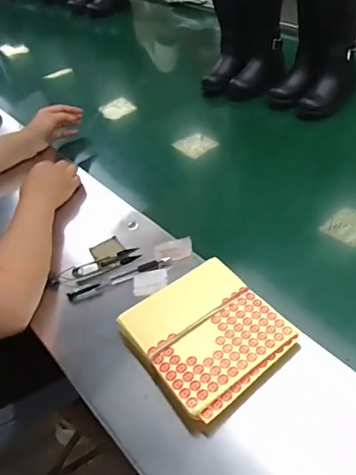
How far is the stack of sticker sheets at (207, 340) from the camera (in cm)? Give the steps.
Edge pixels: (149, 296), (240, 395)
Physical size ≈ 17.1 cm
Size in pixels = √((240 - 149)² + (395 - 296)²) = 134 px
Focal length ≈ 430 px
Depth = focal length × physical size / size in pixels = 430 × 17.1 / 134 = 54.9 cm
